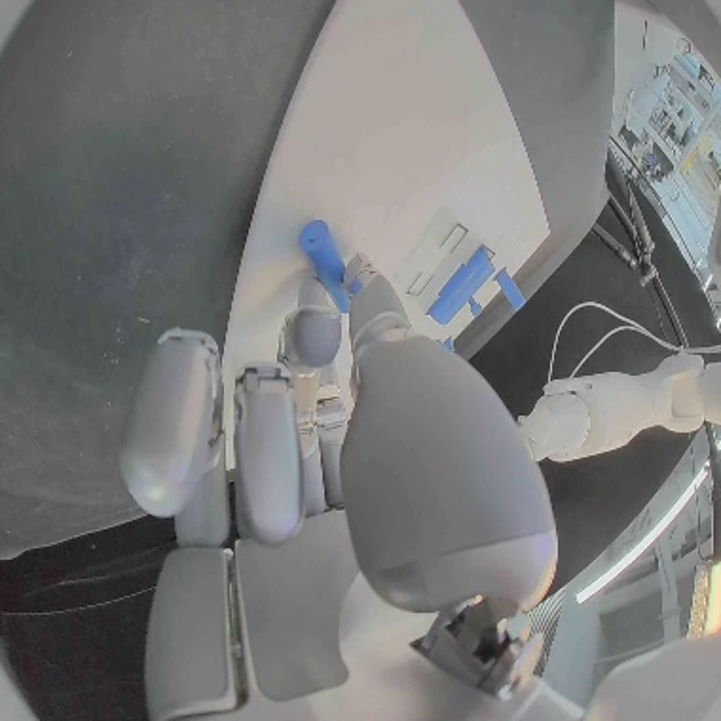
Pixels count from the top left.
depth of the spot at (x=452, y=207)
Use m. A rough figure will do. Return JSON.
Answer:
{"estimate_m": 0.15}
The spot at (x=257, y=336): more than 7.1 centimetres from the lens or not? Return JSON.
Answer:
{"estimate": true}
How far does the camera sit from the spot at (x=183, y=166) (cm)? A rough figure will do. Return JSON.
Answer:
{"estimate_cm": 6}
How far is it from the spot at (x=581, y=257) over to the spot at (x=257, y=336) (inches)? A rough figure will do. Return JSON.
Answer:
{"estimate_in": 33}
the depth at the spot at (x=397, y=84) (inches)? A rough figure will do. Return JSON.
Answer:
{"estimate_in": 3}
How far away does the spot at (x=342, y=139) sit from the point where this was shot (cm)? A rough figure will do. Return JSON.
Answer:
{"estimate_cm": 9}
